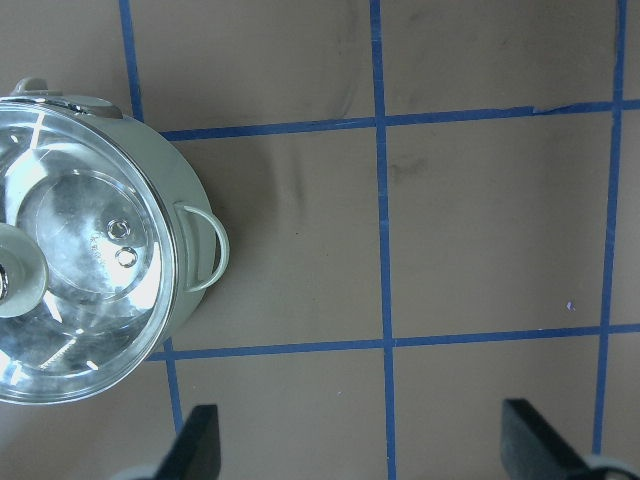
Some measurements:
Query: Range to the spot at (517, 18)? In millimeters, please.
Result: About 446mm.
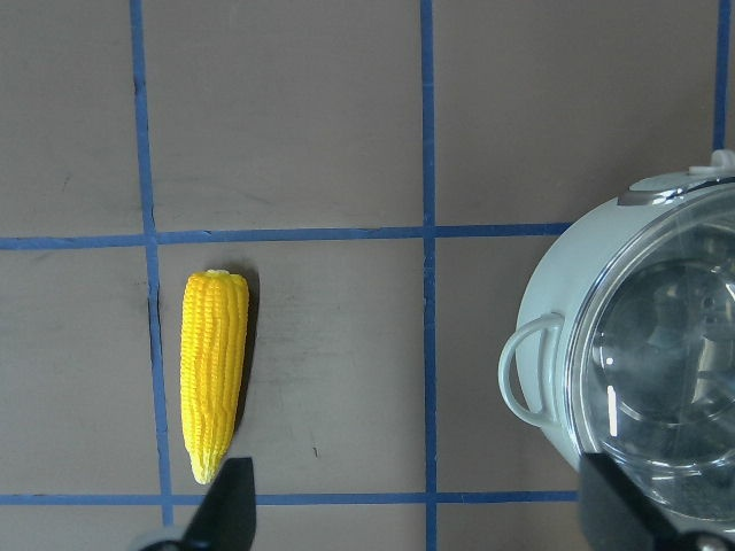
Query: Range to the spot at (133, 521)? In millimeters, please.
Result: About 489mm.
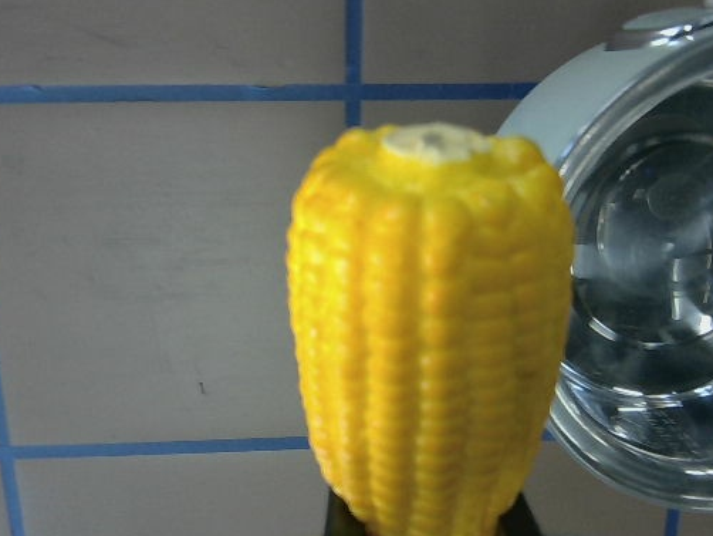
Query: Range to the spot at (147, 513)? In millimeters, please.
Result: About 474mm.
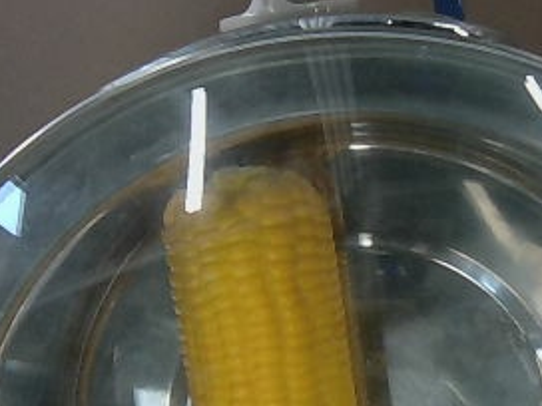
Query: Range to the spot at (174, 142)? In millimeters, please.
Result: About 225mm.
